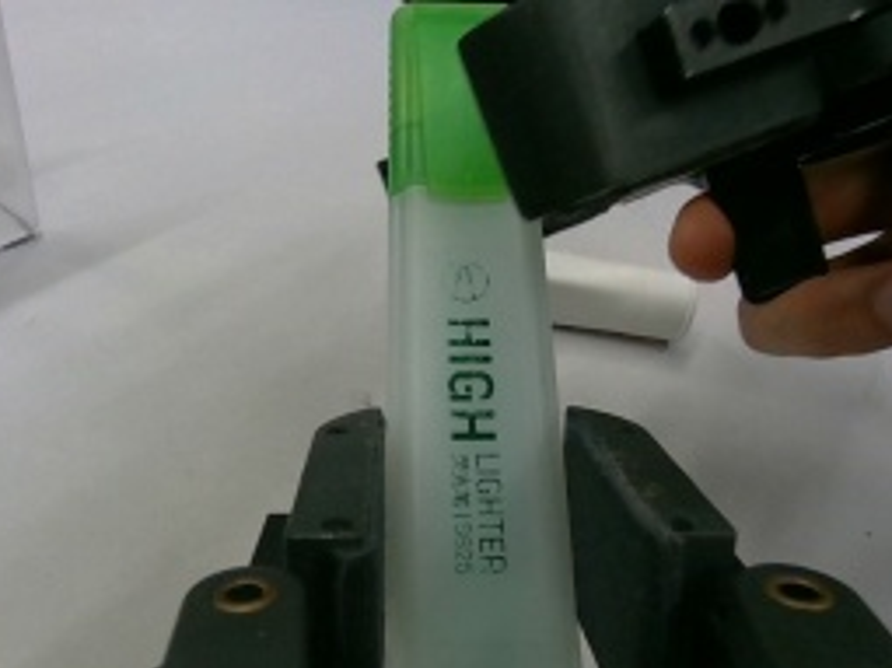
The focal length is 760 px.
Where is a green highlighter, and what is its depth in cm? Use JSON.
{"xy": [480, 620], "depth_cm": 8.0}
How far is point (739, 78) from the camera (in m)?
0.094
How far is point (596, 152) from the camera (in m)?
0.089
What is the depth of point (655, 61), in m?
0.090
